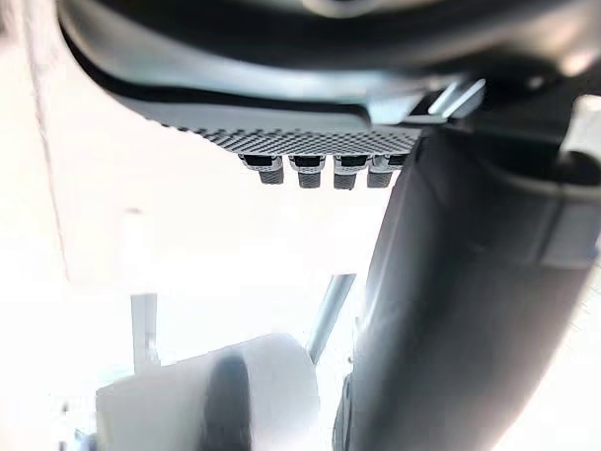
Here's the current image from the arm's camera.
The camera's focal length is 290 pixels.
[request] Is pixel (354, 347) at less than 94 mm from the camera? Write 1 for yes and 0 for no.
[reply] 1
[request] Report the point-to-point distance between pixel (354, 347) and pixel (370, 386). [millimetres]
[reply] 10 mm
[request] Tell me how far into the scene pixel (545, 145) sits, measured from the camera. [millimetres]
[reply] 44 mm
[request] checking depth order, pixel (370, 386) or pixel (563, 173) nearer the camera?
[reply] Pixel (563, 173)
